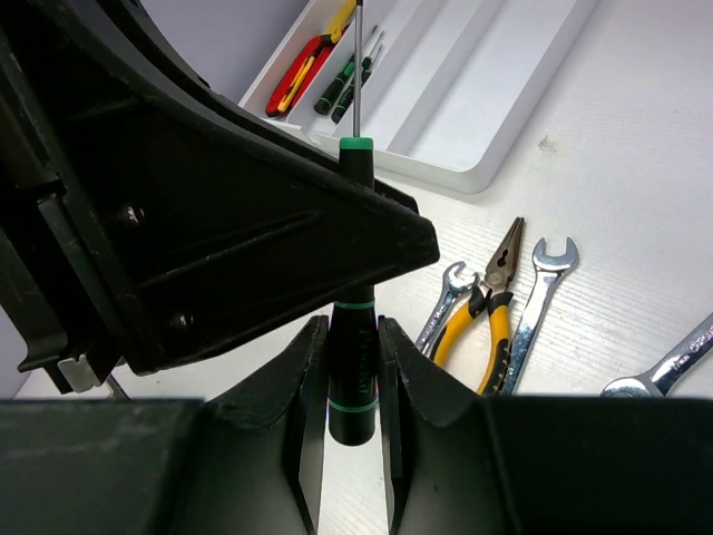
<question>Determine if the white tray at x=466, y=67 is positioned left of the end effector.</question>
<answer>no</answer>
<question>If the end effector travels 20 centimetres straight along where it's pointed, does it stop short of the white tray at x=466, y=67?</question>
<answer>yes</answer>
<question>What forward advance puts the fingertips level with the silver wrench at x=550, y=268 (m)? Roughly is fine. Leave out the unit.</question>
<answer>0.14</answer>
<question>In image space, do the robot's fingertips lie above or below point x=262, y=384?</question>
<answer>above</answer>
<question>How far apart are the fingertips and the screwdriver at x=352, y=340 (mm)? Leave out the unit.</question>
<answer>15</answer>
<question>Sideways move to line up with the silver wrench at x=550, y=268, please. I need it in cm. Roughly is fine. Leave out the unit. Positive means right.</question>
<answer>15</answer>
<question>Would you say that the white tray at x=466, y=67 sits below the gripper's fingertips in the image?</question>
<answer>no</answer>
